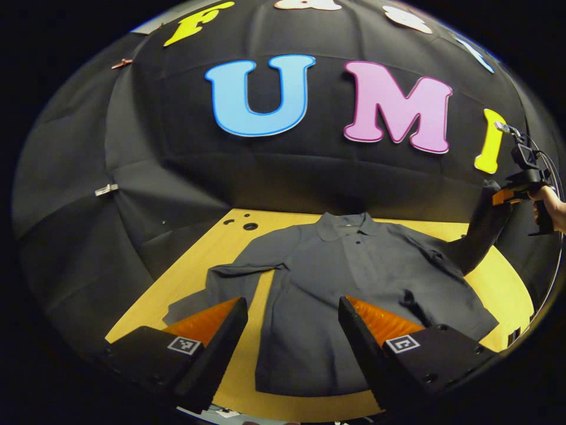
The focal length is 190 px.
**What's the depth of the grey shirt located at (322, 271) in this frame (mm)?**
about 424 millimeters

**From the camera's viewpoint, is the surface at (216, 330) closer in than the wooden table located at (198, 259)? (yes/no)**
yes

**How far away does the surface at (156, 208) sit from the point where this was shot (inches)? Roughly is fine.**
about 26 inches

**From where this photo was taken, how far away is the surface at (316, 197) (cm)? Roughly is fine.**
about 67 centimeters

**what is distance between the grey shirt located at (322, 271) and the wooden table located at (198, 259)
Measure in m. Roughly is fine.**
about 0.34 meters

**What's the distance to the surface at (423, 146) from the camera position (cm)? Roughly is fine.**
about 43 centimeters

